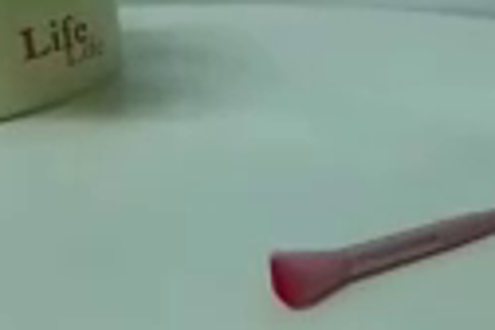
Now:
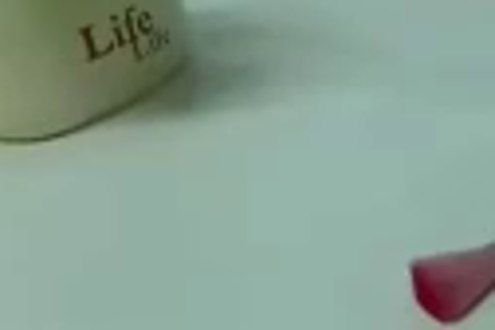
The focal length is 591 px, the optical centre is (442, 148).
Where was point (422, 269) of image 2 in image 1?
[279, 260]
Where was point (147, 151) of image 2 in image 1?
[67, 145]
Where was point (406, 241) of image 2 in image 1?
[273, 239]
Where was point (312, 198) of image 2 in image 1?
[203, 199]
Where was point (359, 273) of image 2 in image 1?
[234, 266]
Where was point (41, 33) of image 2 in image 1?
out of view
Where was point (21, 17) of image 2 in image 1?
out of view
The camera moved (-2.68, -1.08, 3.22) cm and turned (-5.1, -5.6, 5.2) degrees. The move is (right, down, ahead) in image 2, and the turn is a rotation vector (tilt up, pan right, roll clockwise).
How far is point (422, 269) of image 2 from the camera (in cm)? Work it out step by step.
In image 1: (279, 260)
Lens distortion: small
With the camera's turn undone = (279, 260) rotated by (5.1, 5.6, -5.2) degrees = (349, 216)
Parallax in x = 349 - 422 = -73 px
Pixels from centre = 349 - 442 = -93 px
Depth = (focal length * move right - pixels from centre * move ahead) / parallax = (591 * (-2.68) - (-93) * 3.22) / (-73) = (-1583.88 - (-299.46)) / (-73) = -1284.42 / (-73) = 17.6 cm
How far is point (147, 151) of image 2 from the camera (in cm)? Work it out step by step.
In image 1: (67, 145)
Lens distortion: too large to triangulate
Depth ≈ 23.0 cm
